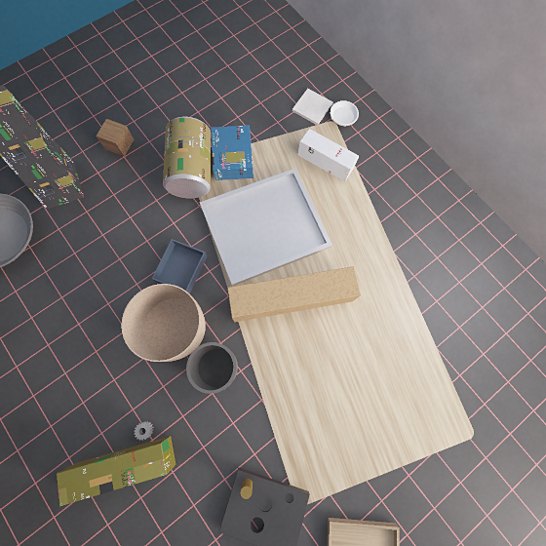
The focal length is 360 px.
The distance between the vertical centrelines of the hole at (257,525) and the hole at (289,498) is 5.4 cm.
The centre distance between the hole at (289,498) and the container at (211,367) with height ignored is 20.2 cm.
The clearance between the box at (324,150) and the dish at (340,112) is 5.9 cm.
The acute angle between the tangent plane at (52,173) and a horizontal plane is 67 degrees.
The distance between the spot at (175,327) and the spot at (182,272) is 8.8 cm.
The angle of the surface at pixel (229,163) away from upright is 88 degrees.
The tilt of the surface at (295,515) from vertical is 90 degrees.
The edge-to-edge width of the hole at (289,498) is 1.2 cm.
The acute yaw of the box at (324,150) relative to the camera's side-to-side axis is 32 degrees.
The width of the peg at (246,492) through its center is 1.5 cm.
